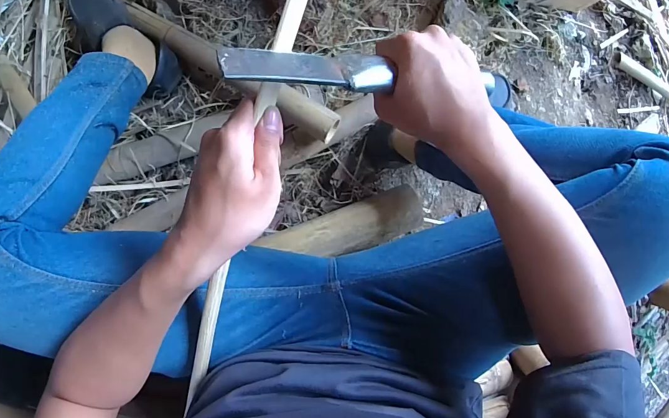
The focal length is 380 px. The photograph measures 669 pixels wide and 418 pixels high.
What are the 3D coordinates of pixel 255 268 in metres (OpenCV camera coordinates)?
(-0.085, 0.066, 0.409)

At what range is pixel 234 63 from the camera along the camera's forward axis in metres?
0.232

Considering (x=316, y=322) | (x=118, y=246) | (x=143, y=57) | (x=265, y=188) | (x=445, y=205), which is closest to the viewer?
(x=265, y=188)

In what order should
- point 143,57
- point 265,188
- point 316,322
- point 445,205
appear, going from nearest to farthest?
point 265,188
point 316,322
point 143,57
point 445,205

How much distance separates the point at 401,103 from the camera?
29.3cm

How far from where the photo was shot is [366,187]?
626 mm

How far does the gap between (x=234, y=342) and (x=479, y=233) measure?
276 mm

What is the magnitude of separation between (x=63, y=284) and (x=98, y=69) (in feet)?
0.993

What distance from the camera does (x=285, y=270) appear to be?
42.0 centimetres

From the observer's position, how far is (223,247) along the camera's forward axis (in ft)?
0.850

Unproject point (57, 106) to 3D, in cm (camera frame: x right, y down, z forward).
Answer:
(-34.4, -12.0, 37.5)

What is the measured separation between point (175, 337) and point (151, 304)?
0.130 m

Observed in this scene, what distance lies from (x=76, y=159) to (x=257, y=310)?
275 millimetres

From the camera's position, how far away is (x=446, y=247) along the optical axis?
0.393 metres

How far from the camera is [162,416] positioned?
0.466m

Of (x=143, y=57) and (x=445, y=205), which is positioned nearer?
(x=143, y=57)

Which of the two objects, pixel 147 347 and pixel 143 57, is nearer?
pixel 147 347

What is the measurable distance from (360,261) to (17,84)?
65.2cm

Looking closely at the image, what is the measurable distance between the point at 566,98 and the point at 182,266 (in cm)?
79.5

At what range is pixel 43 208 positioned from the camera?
332 mm

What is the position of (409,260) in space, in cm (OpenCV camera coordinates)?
(8.1, 5.6, 40.4)

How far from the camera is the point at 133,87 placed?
465 mm

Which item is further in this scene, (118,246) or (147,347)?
(118,246)
